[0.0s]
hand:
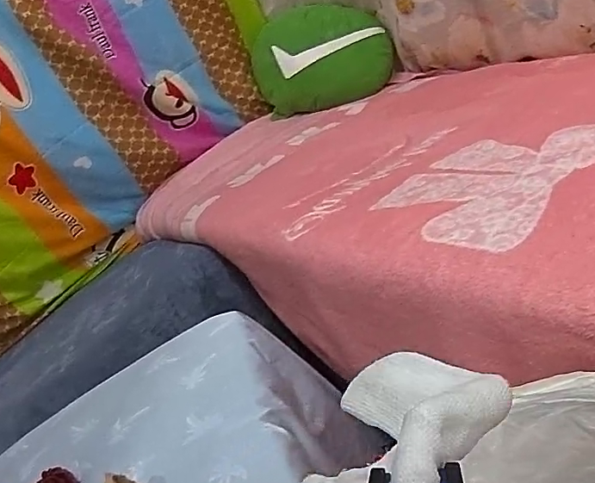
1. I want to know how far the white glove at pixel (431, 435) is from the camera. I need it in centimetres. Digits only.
11.9
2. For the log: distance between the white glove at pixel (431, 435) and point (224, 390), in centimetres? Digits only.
38.9
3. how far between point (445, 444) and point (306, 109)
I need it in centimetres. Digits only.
124.1
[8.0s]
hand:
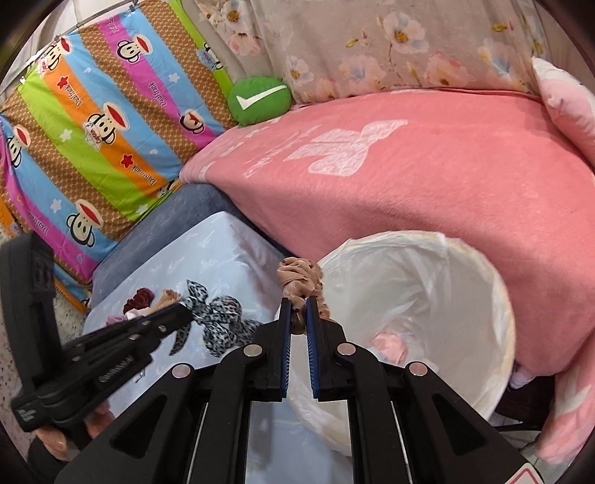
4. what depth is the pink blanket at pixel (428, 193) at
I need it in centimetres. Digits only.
25.9
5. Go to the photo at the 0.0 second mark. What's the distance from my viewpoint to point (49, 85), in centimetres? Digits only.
104.4
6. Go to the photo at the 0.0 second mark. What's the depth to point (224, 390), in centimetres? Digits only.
48.4
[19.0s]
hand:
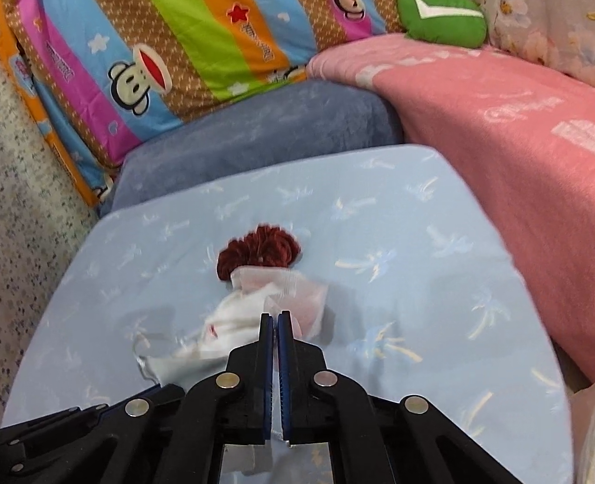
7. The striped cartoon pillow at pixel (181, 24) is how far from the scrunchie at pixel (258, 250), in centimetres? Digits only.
75.8
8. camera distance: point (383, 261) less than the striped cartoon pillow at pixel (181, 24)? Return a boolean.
True
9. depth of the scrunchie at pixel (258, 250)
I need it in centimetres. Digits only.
27.5
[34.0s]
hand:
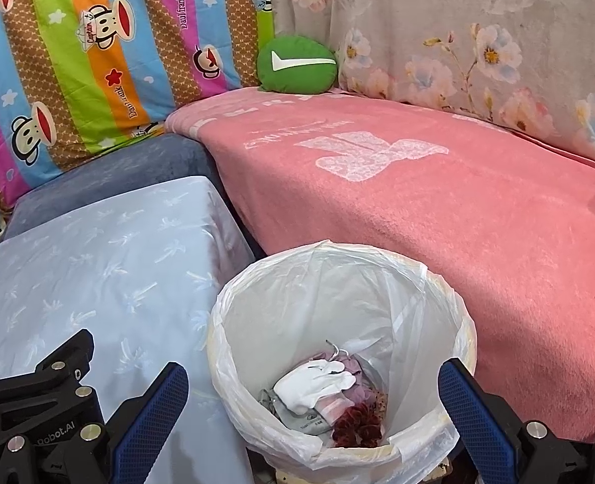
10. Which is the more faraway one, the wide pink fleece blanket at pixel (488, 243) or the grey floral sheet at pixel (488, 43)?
grey floral sheet
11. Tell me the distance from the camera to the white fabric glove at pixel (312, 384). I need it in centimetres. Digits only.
38.3
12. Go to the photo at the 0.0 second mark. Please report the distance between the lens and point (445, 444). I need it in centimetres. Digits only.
12.0
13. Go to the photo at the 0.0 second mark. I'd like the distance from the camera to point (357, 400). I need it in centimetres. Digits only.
15.3
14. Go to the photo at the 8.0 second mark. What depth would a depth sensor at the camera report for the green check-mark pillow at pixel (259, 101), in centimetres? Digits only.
101.5
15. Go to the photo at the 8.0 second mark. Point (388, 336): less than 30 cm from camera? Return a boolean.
False
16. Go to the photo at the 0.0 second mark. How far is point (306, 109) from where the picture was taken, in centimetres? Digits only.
130.2
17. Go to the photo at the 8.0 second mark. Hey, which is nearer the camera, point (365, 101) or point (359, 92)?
point (365, 101)
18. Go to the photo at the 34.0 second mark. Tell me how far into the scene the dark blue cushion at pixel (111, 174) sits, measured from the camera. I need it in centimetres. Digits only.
81.8
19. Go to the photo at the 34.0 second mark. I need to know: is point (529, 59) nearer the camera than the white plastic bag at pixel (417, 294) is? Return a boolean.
False
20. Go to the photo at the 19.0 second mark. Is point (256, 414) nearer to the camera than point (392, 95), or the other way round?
point (256, 414)
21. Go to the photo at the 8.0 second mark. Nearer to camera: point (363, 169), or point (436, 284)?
point (436, 284)
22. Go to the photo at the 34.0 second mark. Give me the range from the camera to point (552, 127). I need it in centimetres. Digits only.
59.2
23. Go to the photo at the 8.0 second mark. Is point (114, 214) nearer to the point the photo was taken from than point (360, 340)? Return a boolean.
False
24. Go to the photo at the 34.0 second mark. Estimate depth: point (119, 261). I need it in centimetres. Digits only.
40.6
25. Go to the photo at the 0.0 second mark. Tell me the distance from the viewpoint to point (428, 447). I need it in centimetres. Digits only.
11.7
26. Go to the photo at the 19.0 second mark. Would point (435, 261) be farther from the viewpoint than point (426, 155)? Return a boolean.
False
